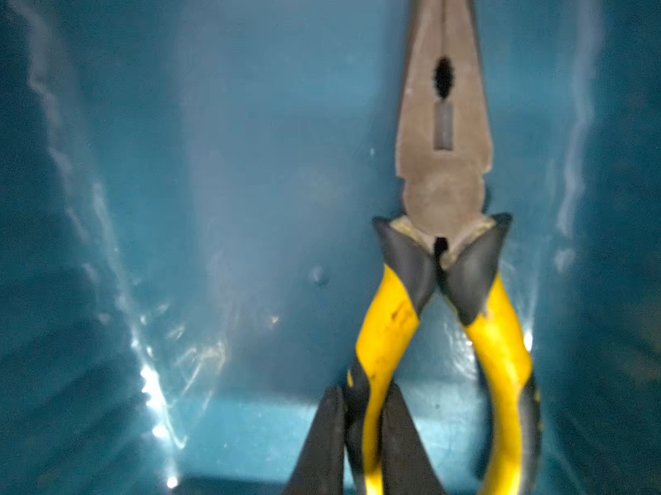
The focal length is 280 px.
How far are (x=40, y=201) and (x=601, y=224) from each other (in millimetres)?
144

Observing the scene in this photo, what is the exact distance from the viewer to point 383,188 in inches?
2.88

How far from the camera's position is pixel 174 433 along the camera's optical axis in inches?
4.32

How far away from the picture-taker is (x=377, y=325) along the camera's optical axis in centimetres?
7.3

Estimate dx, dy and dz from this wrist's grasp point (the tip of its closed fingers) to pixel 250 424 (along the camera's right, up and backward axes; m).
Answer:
(-0.037, -0.010, -0.008)

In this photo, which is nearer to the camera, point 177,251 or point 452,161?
point 452,161

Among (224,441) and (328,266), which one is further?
(224,441)

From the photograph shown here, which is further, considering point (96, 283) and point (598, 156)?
point (96, 283)

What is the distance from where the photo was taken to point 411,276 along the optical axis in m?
0.068

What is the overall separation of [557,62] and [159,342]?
0.136 metres

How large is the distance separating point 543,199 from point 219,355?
108mm

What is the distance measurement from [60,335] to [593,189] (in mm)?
149

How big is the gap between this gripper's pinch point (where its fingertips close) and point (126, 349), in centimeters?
7.8

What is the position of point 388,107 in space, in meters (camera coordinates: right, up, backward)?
(0.015, 0.033, -0.068)

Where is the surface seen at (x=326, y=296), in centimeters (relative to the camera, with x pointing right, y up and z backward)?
(-0.1, -1.4, -8.5)

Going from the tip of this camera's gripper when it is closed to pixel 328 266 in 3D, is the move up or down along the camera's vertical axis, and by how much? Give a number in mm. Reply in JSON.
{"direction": "up", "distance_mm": 44}

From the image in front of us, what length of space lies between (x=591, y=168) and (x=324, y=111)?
0.226ft

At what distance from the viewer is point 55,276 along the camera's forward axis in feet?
0.278

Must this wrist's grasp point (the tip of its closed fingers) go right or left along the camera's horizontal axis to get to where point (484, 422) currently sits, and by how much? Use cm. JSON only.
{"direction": "right", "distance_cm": 4.3}

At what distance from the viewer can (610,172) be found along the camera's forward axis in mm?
60

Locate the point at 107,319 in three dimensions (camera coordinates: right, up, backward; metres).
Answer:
(-0.070, -0.021, -0.096)

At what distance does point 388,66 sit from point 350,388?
0.081m

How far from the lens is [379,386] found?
7.7 cm

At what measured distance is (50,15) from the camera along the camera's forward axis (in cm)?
7.4

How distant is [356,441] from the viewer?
81 millimetres
